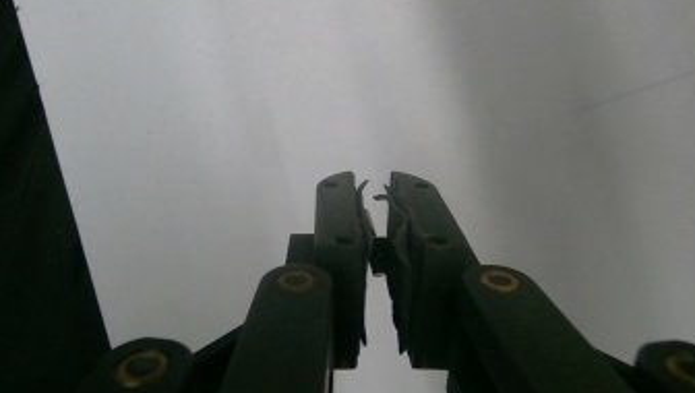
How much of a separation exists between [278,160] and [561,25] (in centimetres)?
12.5

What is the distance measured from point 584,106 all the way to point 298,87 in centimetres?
11.4

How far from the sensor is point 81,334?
0.236 meters

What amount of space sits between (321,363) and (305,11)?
0.542 ft

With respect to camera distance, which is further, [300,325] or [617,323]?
[617,323]

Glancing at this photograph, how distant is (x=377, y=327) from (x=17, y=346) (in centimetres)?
20.6

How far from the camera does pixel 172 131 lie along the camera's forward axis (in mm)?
189

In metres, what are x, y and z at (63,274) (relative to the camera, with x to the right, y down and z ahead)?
(-0.155, 0.042, 0.240)

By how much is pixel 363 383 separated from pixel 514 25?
156 millimetres

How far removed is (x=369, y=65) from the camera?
185 mm

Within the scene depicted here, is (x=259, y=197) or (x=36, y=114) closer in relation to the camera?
(x=259, y=197)

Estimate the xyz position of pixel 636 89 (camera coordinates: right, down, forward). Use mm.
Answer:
(112, -42, 177)

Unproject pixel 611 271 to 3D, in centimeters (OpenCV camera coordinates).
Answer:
(10.2, 2.9, 17.6)

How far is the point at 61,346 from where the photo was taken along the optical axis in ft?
0.782

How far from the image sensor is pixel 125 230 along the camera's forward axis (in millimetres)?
189

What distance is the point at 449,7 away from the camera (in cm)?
18.3

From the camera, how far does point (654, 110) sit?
17.6cm

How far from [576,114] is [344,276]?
14.3 centimetres

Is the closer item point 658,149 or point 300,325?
point 300,325

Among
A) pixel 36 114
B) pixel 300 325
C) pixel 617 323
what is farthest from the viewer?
pixel 36 114

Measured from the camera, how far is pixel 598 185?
6.97 inches

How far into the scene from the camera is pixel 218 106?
7.41 inches

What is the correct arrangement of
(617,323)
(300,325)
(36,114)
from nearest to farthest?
(300,325) → (617,323) → (36,114)
